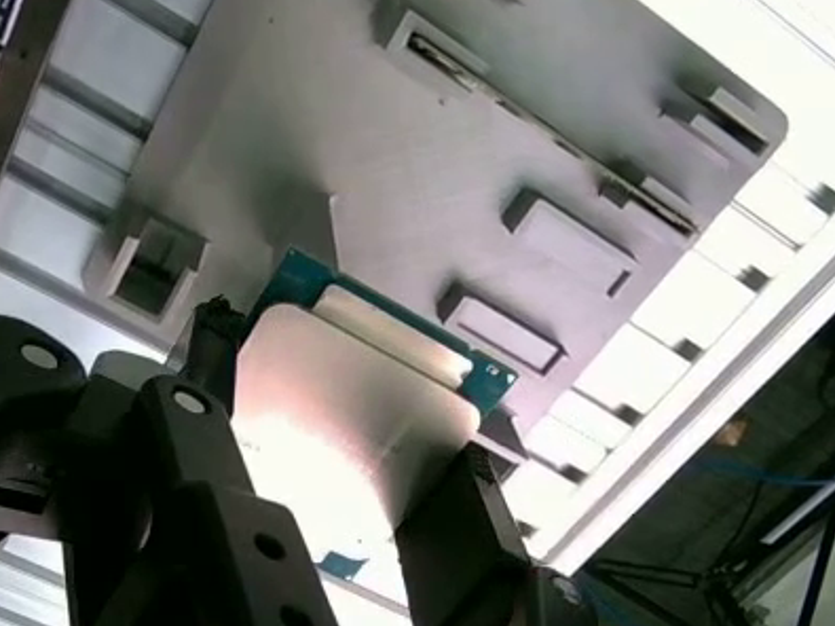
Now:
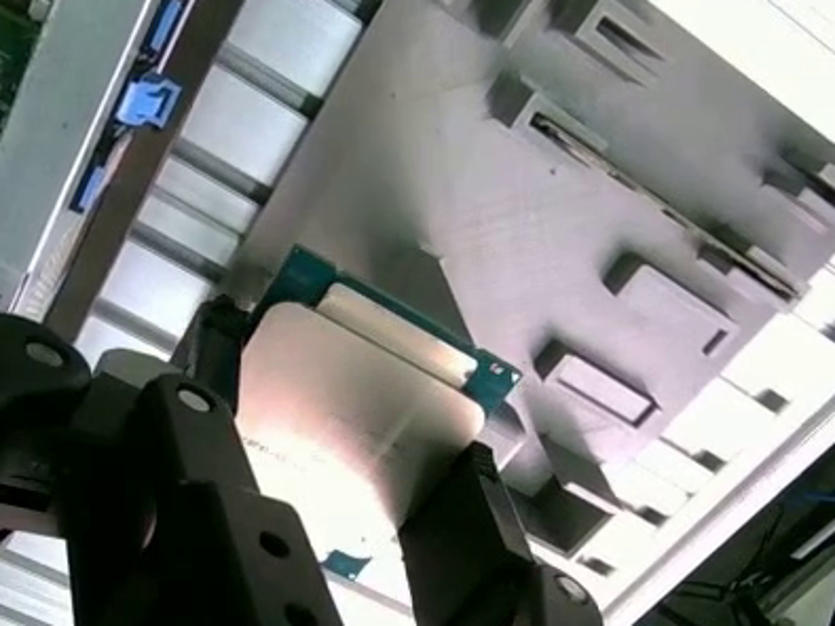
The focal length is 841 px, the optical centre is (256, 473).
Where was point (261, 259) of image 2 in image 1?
[145, 198]
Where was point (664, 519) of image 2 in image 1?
[585, 476]
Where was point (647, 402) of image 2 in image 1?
[555, 349]
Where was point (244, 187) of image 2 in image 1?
[124, 121]
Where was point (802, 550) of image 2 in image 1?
[771, 535]
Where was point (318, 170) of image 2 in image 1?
[197, 101]
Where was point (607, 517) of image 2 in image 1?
[513, 467]
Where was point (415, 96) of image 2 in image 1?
[291, 20]
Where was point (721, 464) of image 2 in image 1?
[639, 417]
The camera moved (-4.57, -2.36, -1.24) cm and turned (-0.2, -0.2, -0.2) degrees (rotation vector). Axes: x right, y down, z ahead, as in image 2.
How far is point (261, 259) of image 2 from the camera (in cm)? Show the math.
Match in image 1: (145, 198)
Lens distortion: small
Corrected for the turn = (145, 198) rotated by (0.2, 0.2, 0.2) degrees = (149, 194)
Shift in x = 149 − 261 = -112 px
Pixels from centre = 149 − 256 = -107 px
Depth = (focal length × move right − pixels from centre × move ahead) / shift = (841 × (-4.57) − (-107) × (-1.24)) / (-112) = (-3843.37 − 132.68) / (-112) = -3976.05 / (-112) = 35.5 cm
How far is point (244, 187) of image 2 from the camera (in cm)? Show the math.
Match in image 1: (124, 121)
Lens distortion: small
Corrected for the turn = (124, 121) rotated by (0.2, 0.2, 0.2) degrees = (128, 117)
Shift in x = 128 − 244 = -116 px
Pixels from centre = 128 − 256 = -128 px
Depth = (focal length × move right − pixels from centre × move ahead) / shift = (841 × (-4.57) − (-128) × (-1.24)) / (-116) = (-3843.37 − 158.72) / (-116) = -4002.09 / (-116) = 34.5 cm
